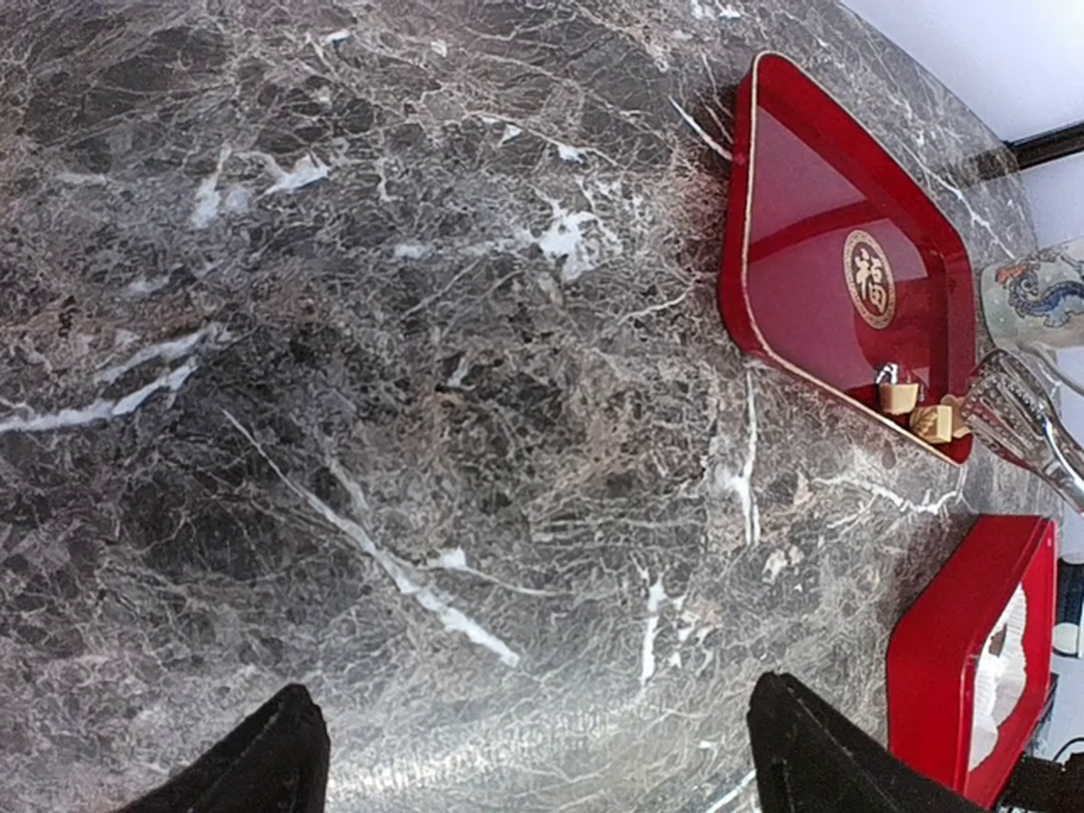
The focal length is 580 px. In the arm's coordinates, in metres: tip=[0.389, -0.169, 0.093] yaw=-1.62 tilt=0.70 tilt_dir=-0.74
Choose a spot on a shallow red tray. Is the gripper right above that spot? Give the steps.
Shallow red tray: at (822, 210)
Spot straight below the gripper: (415, 619)
Error right in the picture ≈ 0.207 m
Error up in the picture ≈ 0.170 m
Picture right, in the arm's axes = (cos(yaw), sin(yaw)) = (cos(-1.62), sin(-1.62)) = (-0.049, -0.999)
Picture up, in the arm's axes = (-sin(yaw), cos(yaw)) = (0.999, -0.049)
Move = error right * picture right + error up * picture up = 0.207 * (-0.049, -0.999) + 0.170 * (0.999, -0.049) = (0.160, -0.215) m
New position = tip + move = (0.389, -0.169) + (0.160, -0.215) = (0.549, -0.384) m
Length of the move = sqrt(0.160^2 + (-0.215)^2) = 0.268 m
Lined up (within 0.02 m)? 0.268 >= 0.02, so no
